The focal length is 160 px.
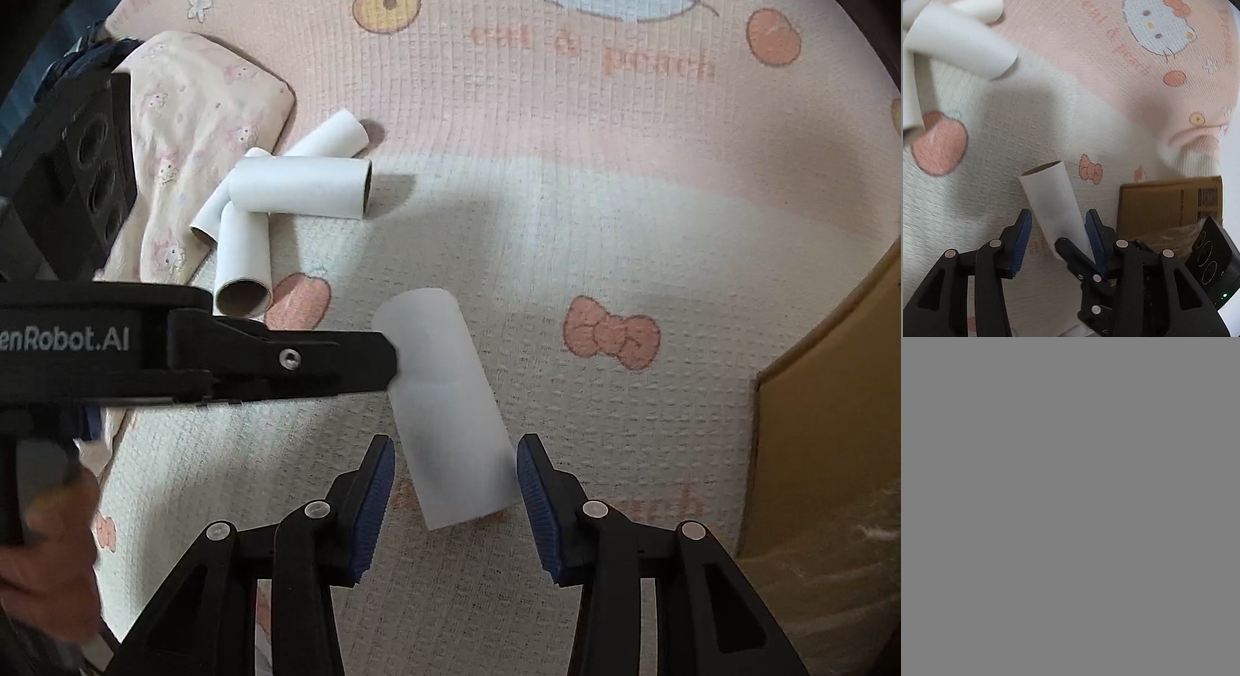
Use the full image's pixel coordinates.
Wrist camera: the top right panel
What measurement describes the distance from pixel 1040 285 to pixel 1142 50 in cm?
41.3

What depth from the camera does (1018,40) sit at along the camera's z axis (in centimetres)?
14.3

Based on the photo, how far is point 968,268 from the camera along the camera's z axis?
0.191 ft

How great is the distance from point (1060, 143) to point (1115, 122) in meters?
0.155

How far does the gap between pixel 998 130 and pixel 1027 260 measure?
132 millimetres

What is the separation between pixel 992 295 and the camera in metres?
0.041

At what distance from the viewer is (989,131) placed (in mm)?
125

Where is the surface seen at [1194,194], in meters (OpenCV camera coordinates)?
(0.183, 0.037, 0.181)

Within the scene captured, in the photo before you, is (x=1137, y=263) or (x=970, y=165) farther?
(x=970, y=165)

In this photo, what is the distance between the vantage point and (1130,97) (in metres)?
0.323

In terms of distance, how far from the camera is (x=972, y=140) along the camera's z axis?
0.115 metres

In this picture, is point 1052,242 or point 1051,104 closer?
point 1052,242

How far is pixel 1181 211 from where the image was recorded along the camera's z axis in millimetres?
190

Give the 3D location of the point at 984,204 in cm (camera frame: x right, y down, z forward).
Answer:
(-7.3, 3.0, 11.8)

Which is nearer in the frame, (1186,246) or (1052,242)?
(1052,242)

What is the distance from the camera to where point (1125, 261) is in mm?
65

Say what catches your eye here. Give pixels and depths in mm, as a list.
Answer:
- cardboard box (1168, 202): 209 mm

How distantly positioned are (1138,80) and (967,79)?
0.327 meters
